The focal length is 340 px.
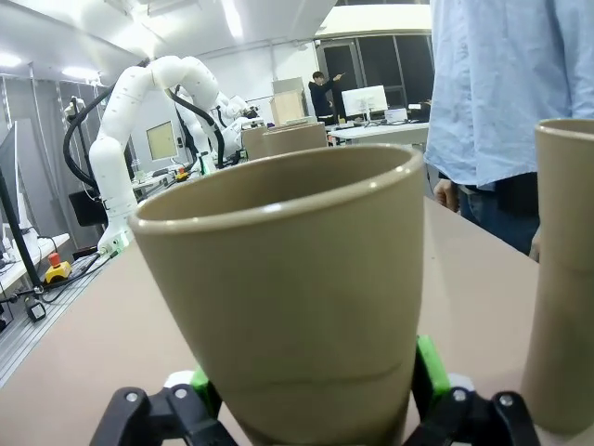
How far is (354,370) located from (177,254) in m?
0.047

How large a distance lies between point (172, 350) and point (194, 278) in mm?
260

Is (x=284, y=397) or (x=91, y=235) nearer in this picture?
(x=284, y=397)

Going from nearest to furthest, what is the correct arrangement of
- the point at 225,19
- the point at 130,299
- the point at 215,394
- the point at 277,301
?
1. the point at 277,301
2. the point at 215,394
3. the point at 130,299
4. the point at 225,19

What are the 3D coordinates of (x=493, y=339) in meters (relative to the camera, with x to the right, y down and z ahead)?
(0.127, 0.067, 0.180)

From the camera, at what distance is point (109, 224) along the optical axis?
0.985m

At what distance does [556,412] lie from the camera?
4.13 inches

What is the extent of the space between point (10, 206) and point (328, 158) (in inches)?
33.47

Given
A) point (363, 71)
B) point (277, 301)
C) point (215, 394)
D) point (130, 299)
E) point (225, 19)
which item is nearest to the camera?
point (277, 301)

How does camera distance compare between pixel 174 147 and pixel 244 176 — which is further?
pixel 174 147

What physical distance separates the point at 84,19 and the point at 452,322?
394.2 centimetres

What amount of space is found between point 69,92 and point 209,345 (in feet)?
18.780

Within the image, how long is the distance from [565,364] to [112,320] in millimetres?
456

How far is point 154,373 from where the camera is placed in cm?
26.0

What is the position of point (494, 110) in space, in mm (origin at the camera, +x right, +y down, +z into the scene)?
(331, -199, 458)

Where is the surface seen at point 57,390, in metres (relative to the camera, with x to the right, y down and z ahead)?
(-0.242, 0.164, 0.262)

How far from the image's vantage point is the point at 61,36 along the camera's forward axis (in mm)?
2703

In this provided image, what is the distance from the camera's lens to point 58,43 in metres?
2.816

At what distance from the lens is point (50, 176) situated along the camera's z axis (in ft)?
12.256

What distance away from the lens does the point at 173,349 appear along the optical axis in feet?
0.947

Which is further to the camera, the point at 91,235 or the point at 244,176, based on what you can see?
the point at 91,235

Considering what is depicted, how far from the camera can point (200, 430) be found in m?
0.074

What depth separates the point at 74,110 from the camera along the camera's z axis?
2196mm
